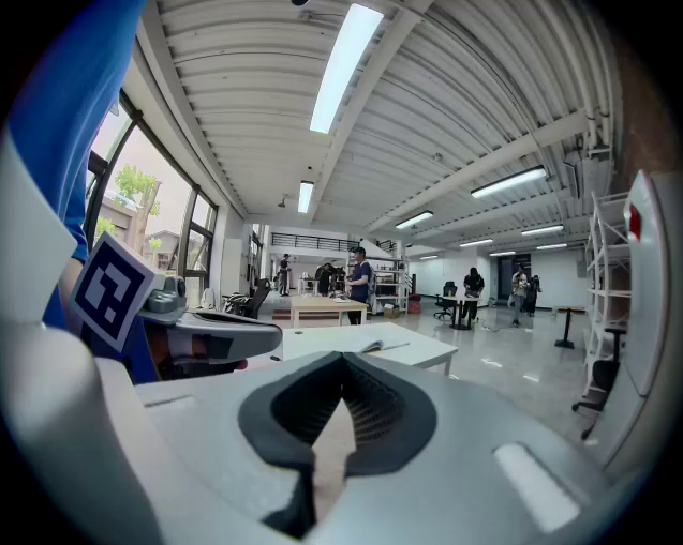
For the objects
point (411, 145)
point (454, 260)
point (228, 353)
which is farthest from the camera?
point (454, 260)

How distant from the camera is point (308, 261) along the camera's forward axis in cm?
537.7

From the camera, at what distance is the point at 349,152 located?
200.3 centimetres

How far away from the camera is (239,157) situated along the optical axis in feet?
6.475

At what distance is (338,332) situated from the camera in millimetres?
965

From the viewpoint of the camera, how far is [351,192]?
3.124m

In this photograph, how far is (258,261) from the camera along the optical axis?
487.5cm

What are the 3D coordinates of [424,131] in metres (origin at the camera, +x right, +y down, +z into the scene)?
(0.984, -1.704, 1.441)

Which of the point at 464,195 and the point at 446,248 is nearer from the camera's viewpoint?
the point at 464,195

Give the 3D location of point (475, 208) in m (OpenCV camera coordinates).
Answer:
(3.175, -1.536, 3.030)

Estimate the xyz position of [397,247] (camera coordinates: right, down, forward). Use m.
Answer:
(1.810, -0.804, 5.058)

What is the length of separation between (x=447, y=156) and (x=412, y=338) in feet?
8.247

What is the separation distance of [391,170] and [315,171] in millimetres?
1273

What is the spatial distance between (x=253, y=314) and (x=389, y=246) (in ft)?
16.167

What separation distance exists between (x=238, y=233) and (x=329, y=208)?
255.6cm

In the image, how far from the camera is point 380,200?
3.418 m

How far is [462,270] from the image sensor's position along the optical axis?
479.3 cm

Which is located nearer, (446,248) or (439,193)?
(439,193)

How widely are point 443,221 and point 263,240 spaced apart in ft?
18.328

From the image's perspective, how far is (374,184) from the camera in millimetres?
2799

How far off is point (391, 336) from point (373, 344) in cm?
27.7

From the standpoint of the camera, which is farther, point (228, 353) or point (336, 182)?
point (336, 182)

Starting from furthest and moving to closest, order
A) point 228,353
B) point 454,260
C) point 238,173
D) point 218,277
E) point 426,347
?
1. point 454,260
2. point 218,277
3. point 238,173
4. point 426,347
5. point 228,353
